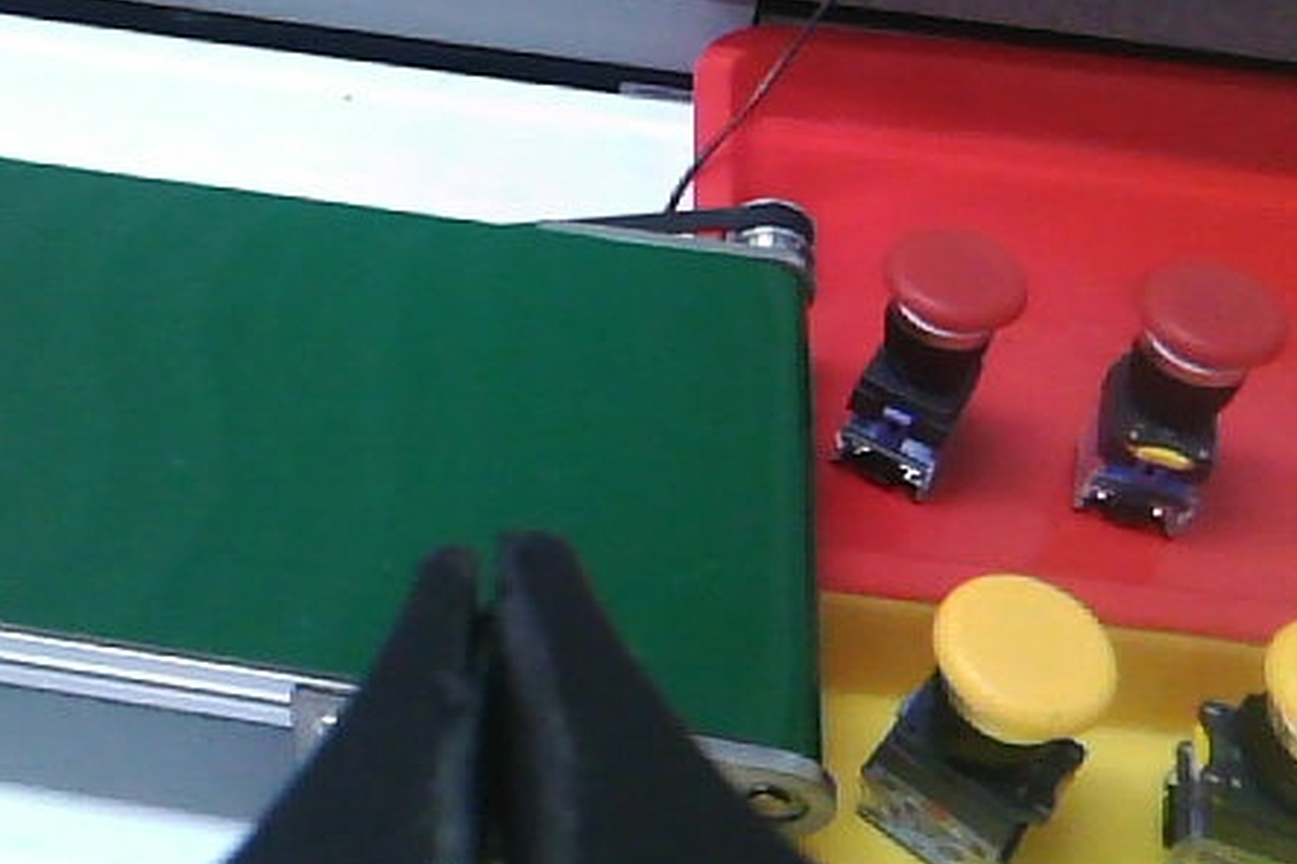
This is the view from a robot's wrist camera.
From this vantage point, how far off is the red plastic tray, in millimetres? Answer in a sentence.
The red plastic tray sits 543 mm from the camera.
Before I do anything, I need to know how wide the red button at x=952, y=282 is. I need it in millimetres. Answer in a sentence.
Edge to edge, the red button at x=952, y=282 spans 36 mm.
